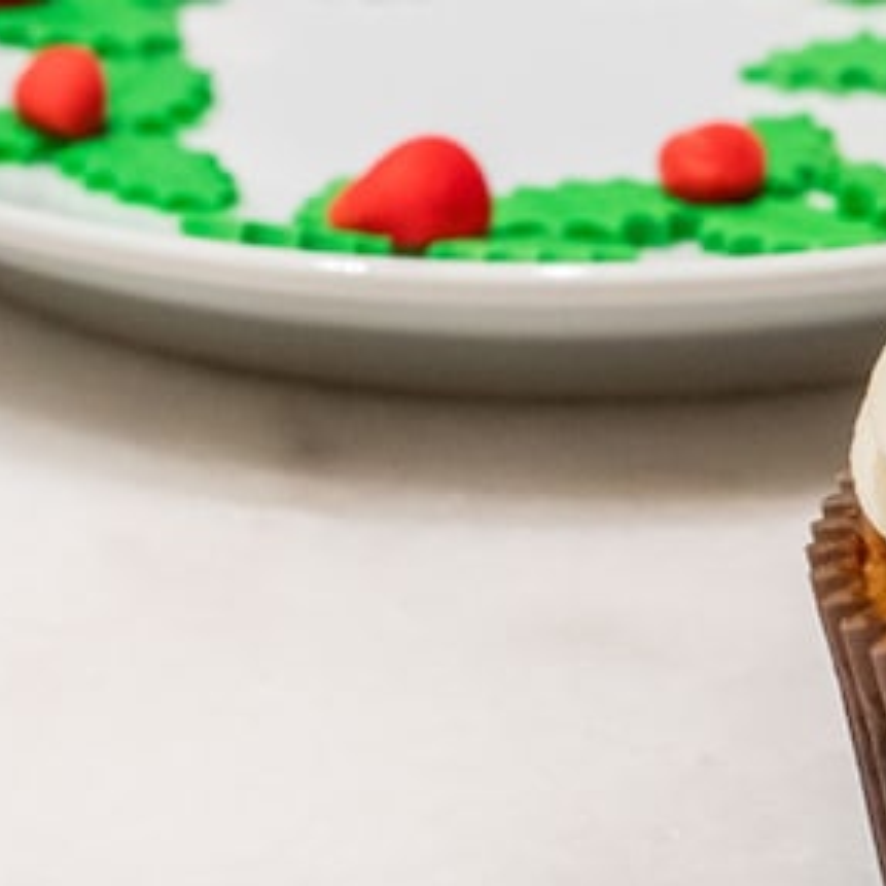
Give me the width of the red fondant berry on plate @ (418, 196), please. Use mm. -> That'd be about 12 millimetres.
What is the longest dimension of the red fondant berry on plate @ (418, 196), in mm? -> It measures roughly 17 millimetres.
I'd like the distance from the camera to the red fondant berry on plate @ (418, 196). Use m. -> It's about 0.515 metres away.
